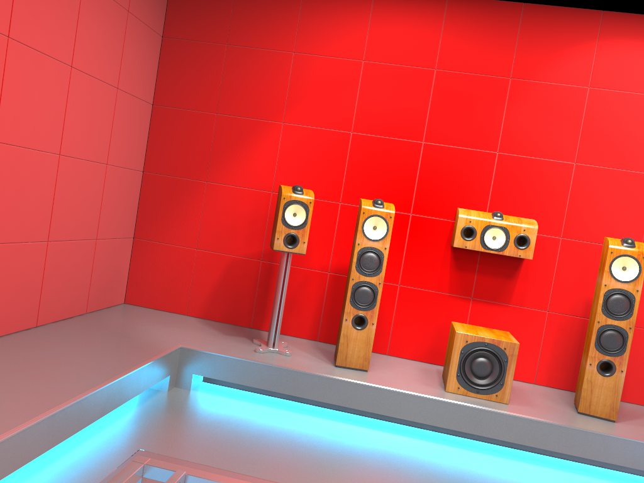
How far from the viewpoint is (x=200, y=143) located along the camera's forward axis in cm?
408

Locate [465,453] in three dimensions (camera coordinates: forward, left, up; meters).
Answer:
(3.03, -0.78, -1.15)

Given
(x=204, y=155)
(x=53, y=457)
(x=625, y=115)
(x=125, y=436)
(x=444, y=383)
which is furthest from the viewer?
(x=204, y=155)

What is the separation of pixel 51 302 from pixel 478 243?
264 cm

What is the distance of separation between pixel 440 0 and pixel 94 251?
2.87 metres

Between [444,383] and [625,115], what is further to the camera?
[625,115]

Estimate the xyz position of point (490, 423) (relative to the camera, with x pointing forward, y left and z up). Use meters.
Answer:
(3.04, -0.92, -0.99)

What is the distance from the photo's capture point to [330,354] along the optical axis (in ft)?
12.1

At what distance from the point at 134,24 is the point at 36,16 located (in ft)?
3.16

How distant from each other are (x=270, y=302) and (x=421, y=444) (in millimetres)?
1501

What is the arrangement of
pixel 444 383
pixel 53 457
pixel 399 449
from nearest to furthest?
pixel 53 457
pixel 399 449
pixel 444 383

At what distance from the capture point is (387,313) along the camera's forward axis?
3.90 metres

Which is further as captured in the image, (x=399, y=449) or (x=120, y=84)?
(x=120, y=84)

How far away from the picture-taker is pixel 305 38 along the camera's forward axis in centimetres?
394

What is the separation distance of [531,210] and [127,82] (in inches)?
112

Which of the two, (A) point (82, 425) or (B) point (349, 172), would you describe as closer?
(A) point (82, 425)

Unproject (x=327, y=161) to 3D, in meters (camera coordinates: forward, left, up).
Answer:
(3.93, -0.04, 0.56)

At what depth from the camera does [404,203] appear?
3.86 metres

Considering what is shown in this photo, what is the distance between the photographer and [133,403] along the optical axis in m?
2.98

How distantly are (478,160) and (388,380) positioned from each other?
62.8 inches

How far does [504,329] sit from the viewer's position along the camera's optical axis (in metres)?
3.78

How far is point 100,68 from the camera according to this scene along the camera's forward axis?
11.2 ft

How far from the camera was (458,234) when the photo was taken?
358cm
